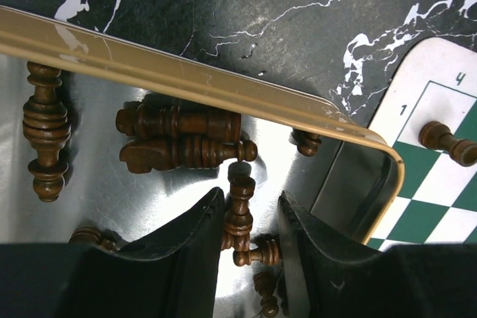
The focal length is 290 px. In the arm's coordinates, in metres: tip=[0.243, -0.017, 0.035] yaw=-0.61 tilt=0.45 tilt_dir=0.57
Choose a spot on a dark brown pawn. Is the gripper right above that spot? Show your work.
Dark brown pawn: pixel (45, 112)
Spot straight below the gripper: (248, 192)
Offset right in the picture ≈ -0.083 m
Offset up in the picture ≈ 0.049 m
Picture right, in the arm's axes = (cos(yaw), sin(yaw)) = (cos(-0.61), sin(-0.61)) = (0.820, -0.573)
Picture up, in the arm's axes = (-sin(yaw), cos(yaw)) = (0.573, 0.820)
Move = offset right × picture right + offset up × picture up = -0.083 × (0.820, -0.573) + 0.049 × (0.573, 0.820) = (-0.040, 0.088) m
New position = tip + move = (0.243, -0.017) + (-0.040, 0.088) = (0.203, 0.071) m
Distance to move = √((-0.040)² + 0.088²) = 0.097 m
Lined up (within 0.02 m)? 0.097 ≥ 0.02, so no
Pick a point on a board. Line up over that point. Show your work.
Board: pixel (470, 205)
Spot straight below the gripper: (248, 192)
Offset right in the picture ≈ 0.170 m
Offset up in the picture ≈ -0.040 m
Picture right, in the arm's axes = (cos(yaw), sin(yaw)) = (cos(-0.61), sin(-0.61)) = (0.820, -0.573)
Picture up, in the arm's axes = (-sin(yaw), cos(yaw)) = (0.573, 0.820)
Move = offset right × picture right + offset up × picture up = 0.170 × (0.820, -0.573) + (-0.040) × (0.573, 0.820) = (0.116, -0.130) m
New position = tip + move = (0.243, -0.017) + (0.116, -0.130) = (0.359, -0.147) m
Distance to move = √(0.116² + (-0.130)²) = 0.174 m
Lined up already (within 0.02 m)? 0.174 ≥ 0.02, so no
